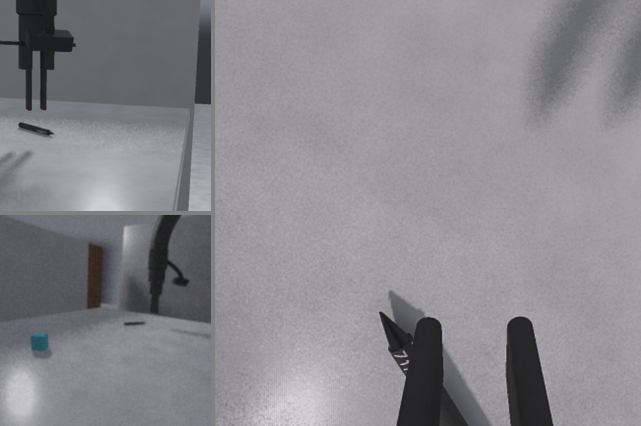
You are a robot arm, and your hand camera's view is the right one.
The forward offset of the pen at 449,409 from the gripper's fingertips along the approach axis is 44 mm.
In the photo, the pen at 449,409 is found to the left of the gripper.
